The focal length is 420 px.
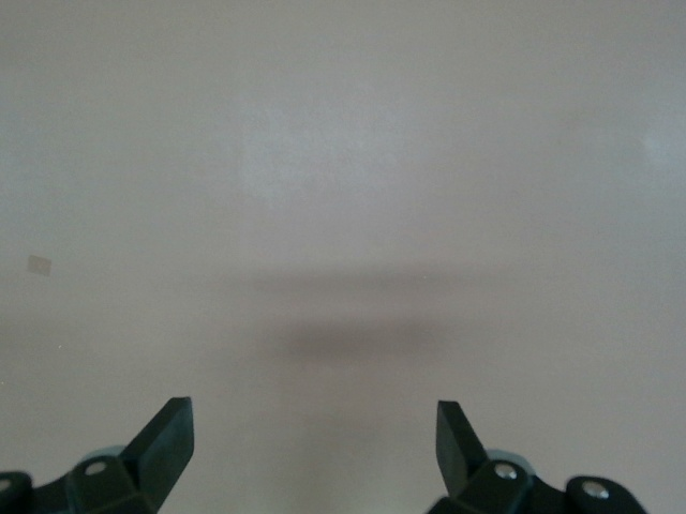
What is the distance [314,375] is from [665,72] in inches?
24.88

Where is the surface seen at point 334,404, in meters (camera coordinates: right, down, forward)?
(-0.015, 0.209, 0.595)

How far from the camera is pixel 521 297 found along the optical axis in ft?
1.917

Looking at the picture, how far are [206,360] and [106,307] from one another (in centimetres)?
15.5

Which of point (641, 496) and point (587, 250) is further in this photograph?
point (641, 496)

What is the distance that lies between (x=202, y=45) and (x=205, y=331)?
381 millimetres

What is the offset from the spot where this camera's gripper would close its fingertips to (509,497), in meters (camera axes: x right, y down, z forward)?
(0.049, -0.005, -0.069)

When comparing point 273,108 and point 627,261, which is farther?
point 627,261

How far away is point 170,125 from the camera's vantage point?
0.545 m

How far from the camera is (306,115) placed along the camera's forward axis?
54.8 cm

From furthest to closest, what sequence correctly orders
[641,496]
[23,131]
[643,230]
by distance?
[641,496] > [643,230] > [23,131]

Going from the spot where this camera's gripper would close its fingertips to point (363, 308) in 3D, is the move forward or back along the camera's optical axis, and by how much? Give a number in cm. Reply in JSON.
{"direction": "forward", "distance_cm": 41.6}

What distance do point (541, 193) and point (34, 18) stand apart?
70.1 cm

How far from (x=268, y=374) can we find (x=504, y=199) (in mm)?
409

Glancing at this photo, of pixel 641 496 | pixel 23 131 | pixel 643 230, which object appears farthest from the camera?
pixel 641 496

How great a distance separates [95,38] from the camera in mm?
530

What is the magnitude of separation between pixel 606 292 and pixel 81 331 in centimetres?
74.1

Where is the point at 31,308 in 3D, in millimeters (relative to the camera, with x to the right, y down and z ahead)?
(-434, 70, 568)

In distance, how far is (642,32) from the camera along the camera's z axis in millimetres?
547

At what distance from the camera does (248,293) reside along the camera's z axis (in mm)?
573

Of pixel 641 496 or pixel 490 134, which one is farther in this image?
pixel 641 496

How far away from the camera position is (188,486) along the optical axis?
1.982 ft

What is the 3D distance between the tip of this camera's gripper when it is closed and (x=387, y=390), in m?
0.455

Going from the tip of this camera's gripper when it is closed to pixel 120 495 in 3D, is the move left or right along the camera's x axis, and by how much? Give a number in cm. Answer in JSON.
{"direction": "left", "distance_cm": 4.4}

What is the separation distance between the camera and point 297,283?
0.573 meters

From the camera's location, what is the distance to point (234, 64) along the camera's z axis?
538 mm

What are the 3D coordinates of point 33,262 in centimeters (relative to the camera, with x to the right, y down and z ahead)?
(-42.6, 0.6, 56.1)
